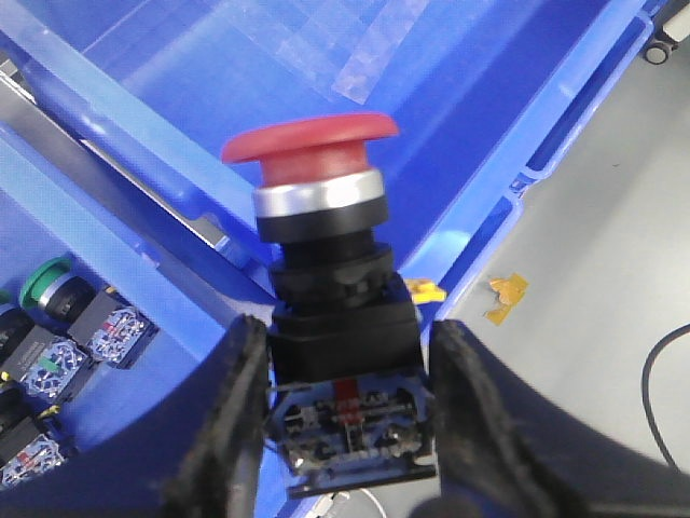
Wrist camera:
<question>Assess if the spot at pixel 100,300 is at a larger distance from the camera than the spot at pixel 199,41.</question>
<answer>no</answer>
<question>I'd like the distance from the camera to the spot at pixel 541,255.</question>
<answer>~116 cm</answer>
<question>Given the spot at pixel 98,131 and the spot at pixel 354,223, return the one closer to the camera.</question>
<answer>the spot at pixel 354,223</answer>
